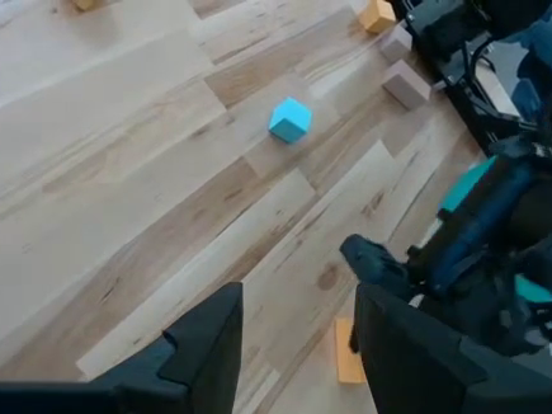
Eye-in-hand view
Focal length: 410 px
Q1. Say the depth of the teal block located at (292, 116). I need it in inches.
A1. 16.4 in

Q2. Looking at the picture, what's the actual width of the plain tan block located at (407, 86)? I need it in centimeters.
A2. 4.1 cm

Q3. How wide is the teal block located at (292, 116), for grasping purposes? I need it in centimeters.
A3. 4.2 cm

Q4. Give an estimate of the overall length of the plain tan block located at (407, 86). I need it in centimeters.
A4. 6.8 cm

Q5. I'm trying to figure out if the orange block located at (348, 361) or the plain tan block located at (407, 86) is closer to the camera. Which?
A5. the orange block

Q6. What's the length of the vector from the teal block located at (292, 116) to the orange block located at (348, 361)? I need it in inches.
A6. 9.9 in

